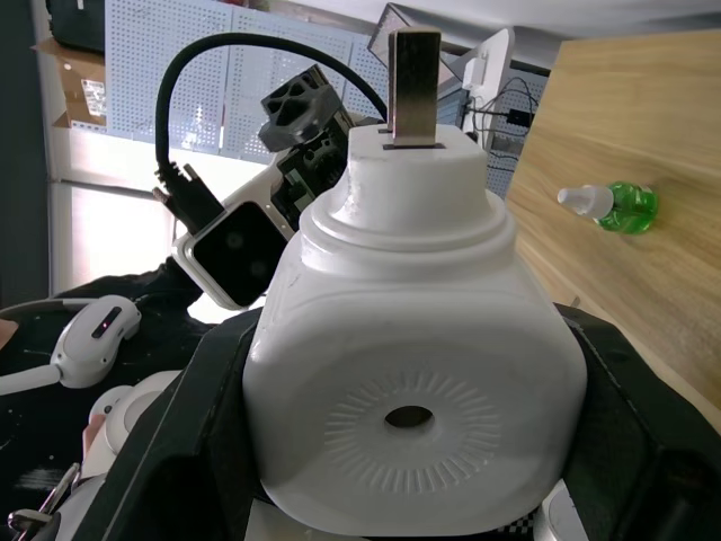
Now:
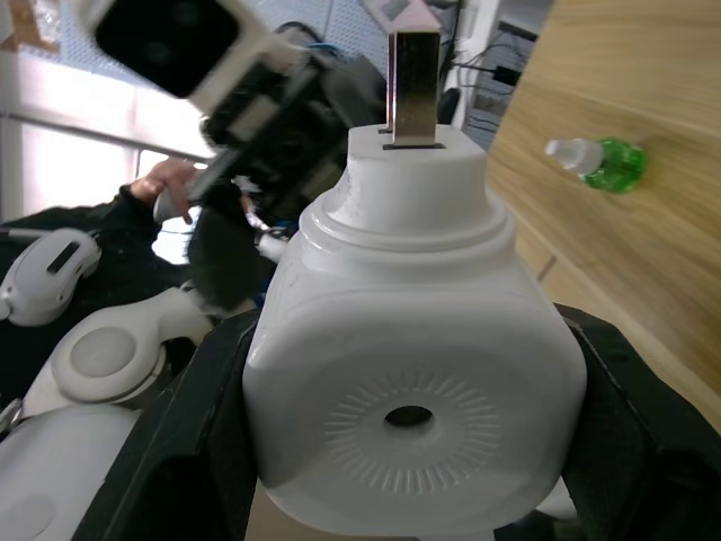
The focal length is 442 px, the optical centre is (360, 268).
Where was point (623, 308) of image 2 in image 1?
[649, 350]
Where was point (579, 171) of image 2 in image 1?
[593, 216]
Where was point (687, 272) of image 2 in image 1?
[709, 313]
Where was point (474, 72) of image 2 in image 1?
[489, 117]
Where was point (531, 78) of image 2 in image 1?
[542, 123]
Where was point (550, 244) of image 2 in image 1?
[572, 285]
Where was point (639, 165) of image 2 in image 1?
[651, 206]
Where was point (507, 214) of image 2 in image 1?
on the gripper
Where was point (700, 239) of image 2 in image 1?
[719, 279]
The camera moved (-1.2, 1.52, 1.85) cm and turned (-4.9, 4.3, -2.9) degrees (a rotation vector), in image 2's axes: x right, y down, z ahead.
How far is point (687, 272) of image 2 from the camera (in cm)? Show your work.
In image 1: (709, 313)
Lens distortion: too large to triangulate
Depth: about 33.6 cm
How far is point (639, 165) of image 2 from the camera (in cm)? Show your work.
In image 1: (651, 206)
Lens distortion: small
Without the rotation = (651, 206) rotated by (4.9, -4.3, 2.9) degrees = (613, 184)
Shift in x = 613 - 639 = -26 px
Pixels from centre = 613 - 360 = 253 px
Depth = (focal length * move right - pixels from centre * move ahead) / shift = (442 * (-1.2) - 253 * 1.85) / (-26) = (-530.4 - 468.05) / (-26) = -998.45 / (-26) = 38.4 cm
